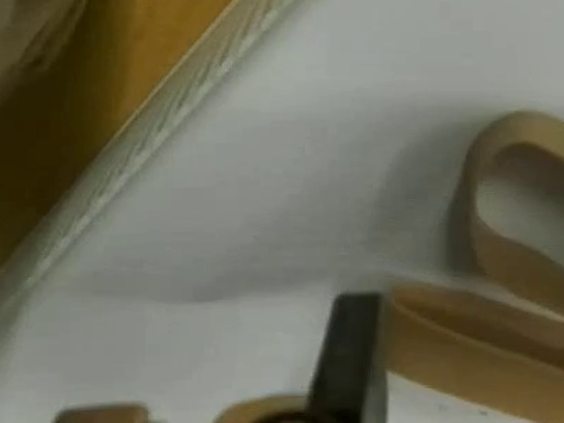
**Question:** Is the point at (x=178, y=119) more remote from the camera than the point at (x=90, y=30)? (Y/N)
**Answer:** N.

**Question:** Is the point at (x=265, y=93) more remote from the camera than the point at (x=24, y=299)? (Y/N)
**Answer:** N.

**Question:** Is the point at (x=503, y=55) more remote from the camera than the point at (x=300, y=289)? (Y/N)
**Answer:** N.

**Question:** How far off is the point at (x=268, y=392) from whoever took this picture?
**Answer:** Maybe 21.3 centimeters.

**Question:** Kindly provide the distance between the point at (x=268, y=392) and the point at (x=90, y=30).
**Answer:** Close to 18.7 centimeters.

